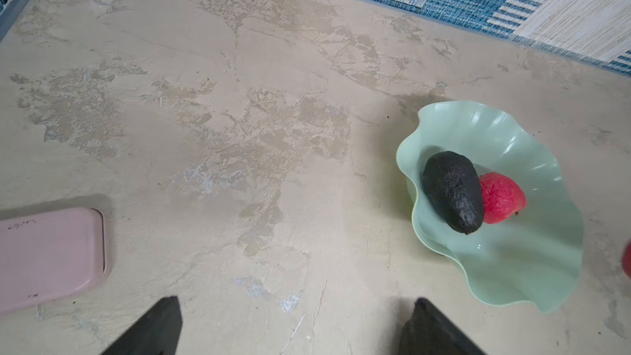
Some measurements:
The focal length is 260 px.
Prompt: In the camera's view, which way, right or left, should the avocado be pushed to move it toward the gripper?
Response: left

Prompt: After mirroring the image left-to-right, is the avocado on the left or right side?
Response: left

